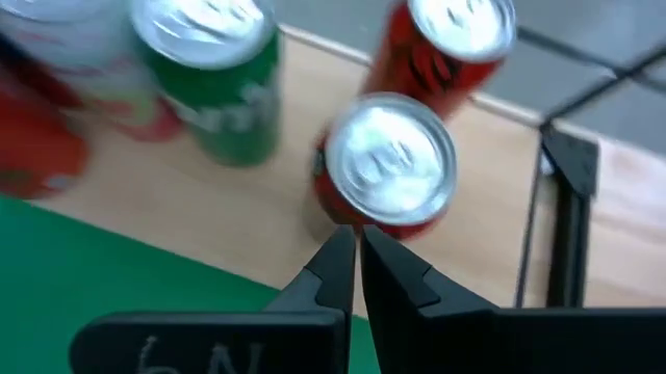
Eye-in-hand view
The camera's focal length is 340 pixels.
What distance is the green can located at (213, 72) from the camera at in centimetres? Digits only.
14
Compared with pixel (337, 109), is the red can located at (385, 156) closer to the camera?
Yes.
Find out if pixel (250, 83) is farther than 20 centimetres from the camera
No.
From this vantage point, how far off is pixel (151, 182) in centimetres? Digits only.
24
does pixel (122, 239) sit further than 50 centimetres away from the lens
No.
